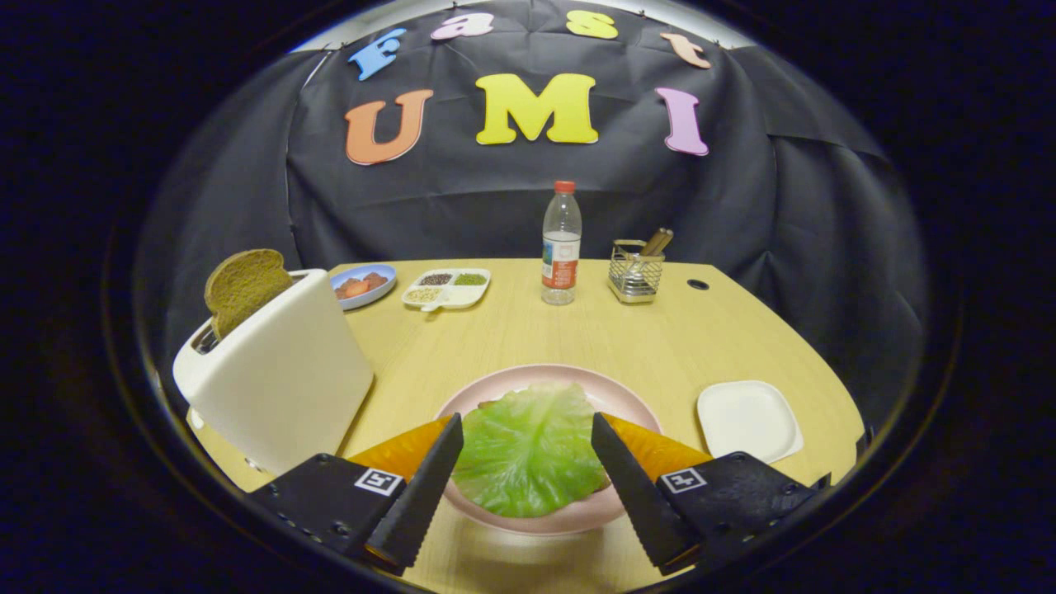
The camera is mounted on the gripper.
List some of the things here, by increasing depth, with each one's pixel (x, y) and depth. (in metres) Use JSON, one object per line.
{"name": "plastic bottle", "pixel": [562, 226], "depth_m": 0.402}
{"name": "metal wire basket", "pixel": [634, 277], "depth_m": 0.453}
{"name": "white divided plate", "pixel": [451, 296], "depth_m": 0.469}

